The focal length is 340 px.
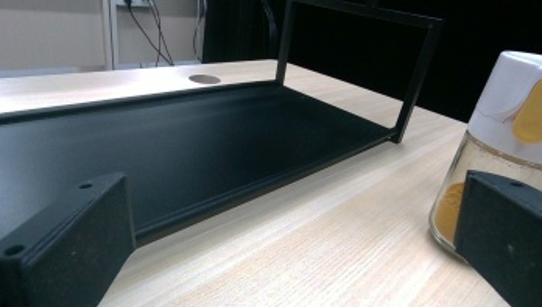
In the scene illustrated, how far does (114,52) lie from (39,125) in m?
1.498

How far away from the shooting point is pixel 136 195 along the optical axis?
0.224m

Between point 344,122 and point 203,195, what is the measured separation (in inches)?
9.09

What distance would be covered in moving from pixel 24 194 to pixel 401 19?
36.0 cm

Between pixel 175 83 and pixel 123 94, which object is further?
pixel 175 83

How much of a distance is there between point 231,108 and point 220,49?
145.5cm

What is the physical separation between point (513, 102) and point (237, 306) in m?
0.182

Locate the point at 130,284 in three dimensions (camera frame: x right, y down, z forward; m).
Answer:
(-0.071, 0.066, 0.167)

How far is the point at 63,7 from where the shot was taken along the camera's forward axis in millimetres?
1405

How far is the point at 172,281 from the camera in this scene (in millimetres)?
173

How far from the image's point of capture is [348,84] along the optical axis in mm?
613

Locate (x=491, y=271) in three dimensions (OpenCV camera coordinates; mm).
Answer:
(60, 32, 92)

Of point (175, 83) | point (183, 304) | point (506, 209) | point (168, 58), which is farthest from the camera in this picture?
point (168, 58)

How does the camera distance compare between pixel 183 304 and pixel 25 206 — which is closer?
pixel 183 304

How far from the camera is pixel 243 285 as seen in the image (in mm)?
177

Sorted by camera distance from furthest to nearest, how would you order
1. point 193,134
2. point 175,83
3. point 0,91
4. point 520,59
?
1. point 175,83
2. point 0,91
3. point 193,134
4. point 520,59

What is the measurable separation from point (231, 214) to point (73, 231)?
170 mm

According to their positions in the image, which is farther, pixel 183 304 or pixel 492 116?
pixel 492 116

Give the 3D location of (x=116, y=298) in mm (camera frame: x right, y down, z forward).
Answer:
(-74, 69, 159)

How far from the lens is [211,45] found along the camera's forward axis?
5.681 ft

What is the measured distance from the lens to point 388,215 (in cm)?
25.6

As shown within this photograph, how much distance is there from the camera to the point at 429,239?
23.7 centimetres

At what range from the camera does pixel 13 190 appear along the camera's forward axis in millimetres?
209
